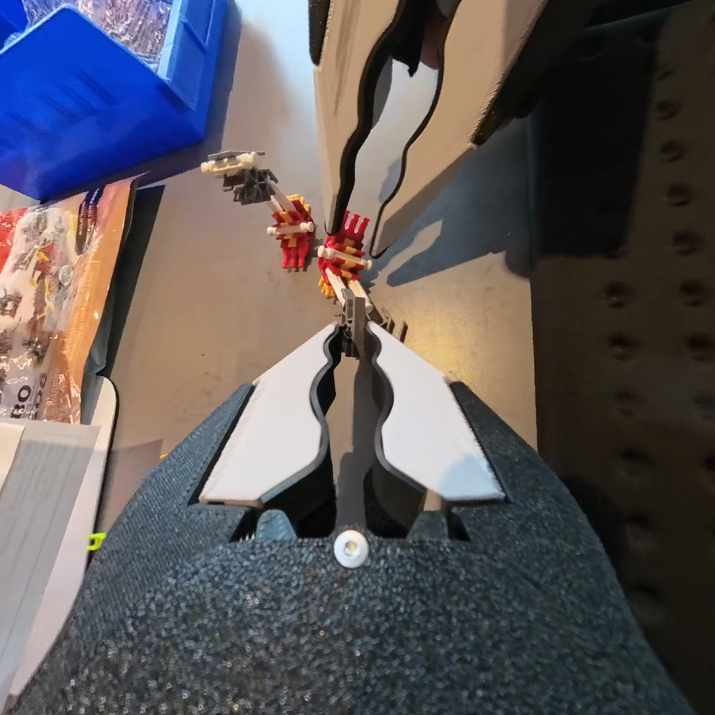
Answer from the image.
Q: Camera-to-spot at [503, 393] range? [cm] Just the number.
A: 14.8
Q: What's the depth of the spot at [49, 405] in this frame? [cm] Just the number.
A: 25.1
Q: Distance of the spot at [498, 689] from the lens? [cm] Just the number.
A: 3.8
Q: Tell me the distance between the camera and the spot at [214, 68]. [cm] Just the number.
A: 28.6
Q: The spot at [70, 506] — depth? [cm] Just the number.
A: 17.0
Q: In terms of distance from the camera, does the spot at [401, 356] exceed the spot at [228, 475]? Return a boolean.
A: true
